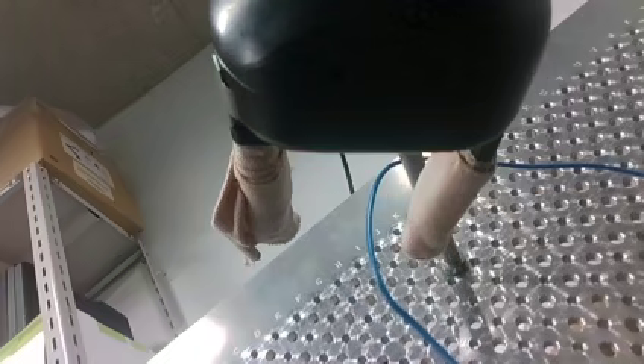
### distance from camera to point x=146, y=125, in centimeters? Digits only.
207.9

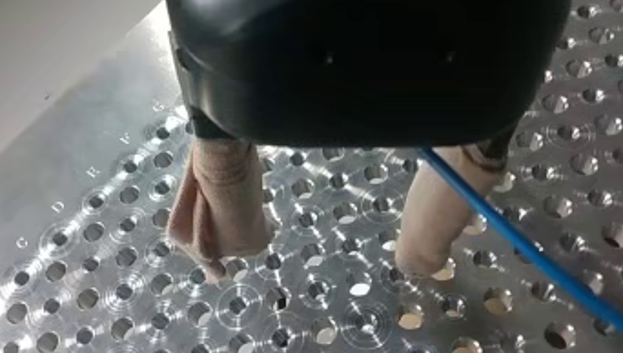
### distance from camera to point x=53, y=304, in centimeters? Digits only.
20.4

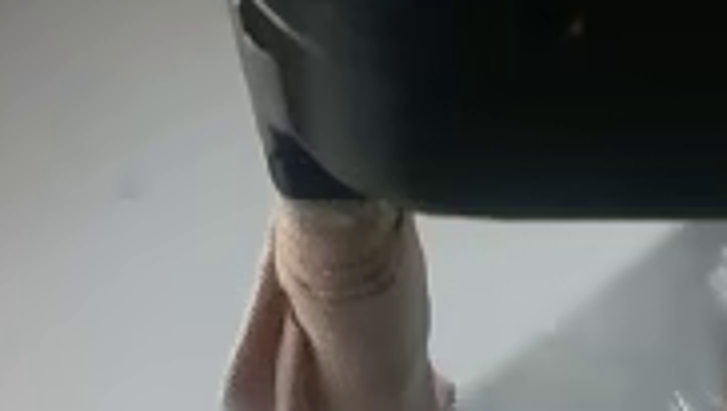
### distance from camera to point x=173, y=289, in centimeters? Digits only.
133.3

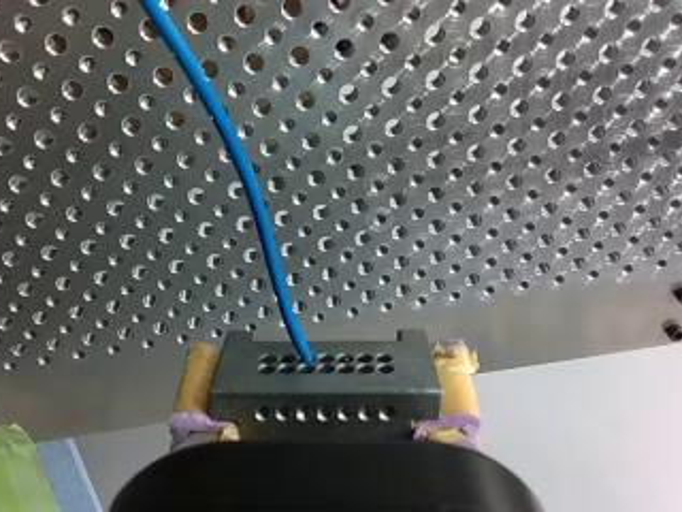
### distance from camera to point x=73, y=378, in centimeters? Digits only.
37.3

